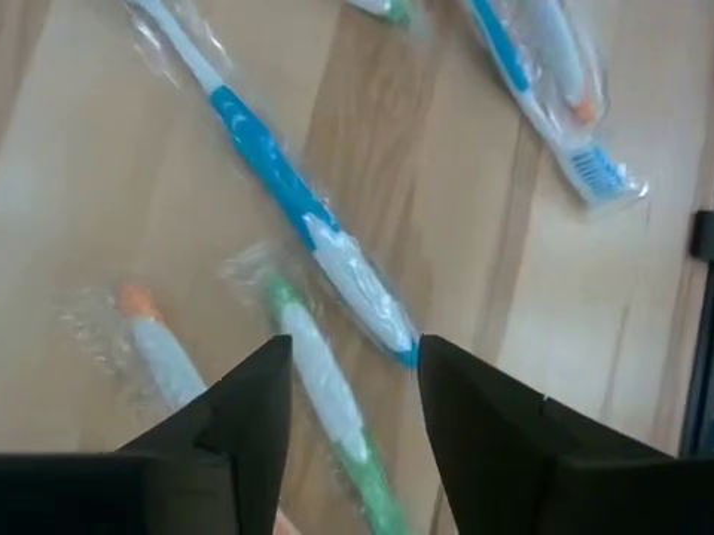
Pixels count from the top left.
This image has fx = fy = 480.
The estimated depth of the spot at pixel [69, 376] from the camera is 13.7 centimeters.
The camera's distance to the spot at pixel [143, 415] comes out to 14.6 centimeters.
The camera's distance to the spot at pixel [545, 341] comes out to 21.9 centimeters.
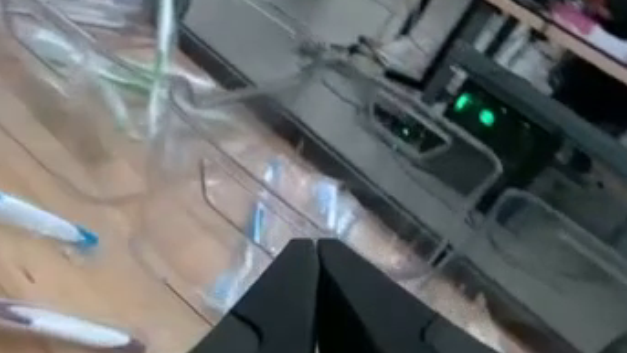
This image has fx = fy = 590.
The estimated depth of the spot at pixel [604, 154] from the camera is 294.0 centimeters.
The camera's distance to the spot at pixel [624, 138] comes out to 342.9 centimeters.
The camera's distance to the spot at pixel [28, 181] comes out to 35.9 centimeters.
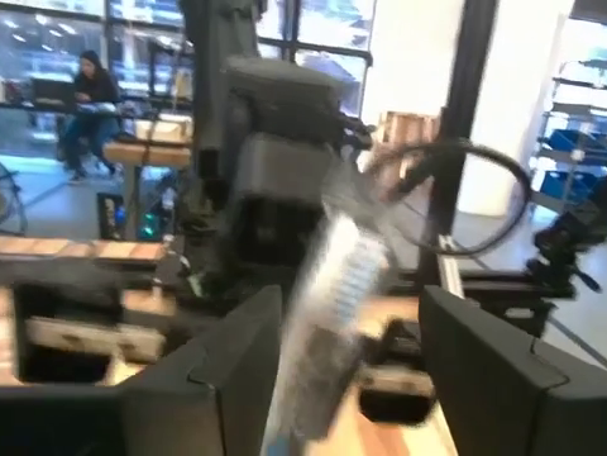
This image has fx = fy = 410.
The estimated depth of the spot at pixel [557, 107] from the camera is 394.2 centimeters.
The camera's distance to the spot at pixel [521, 146] comes out to 389.5 centimeters.
The camera's distance to the spot at pixel [444, 284] comes out to 60.7 centimeters.
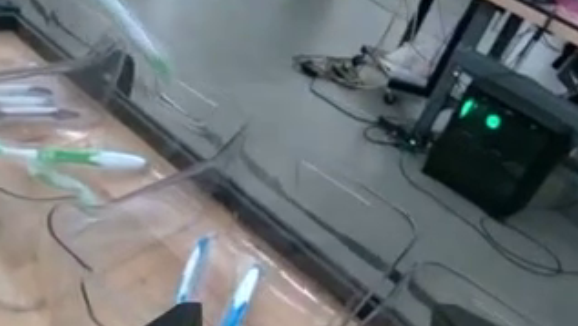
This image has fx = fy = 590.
The estimated depth of the spot at pixel [385, 70] from the camera is 378.7 centimeters.
The camera's distance to the spot at pixel [64, 77] comes out to 68.2 centimeters.
The camera's distance to the spot at pixel [414, 219] comes out to 263.9 centimeters.
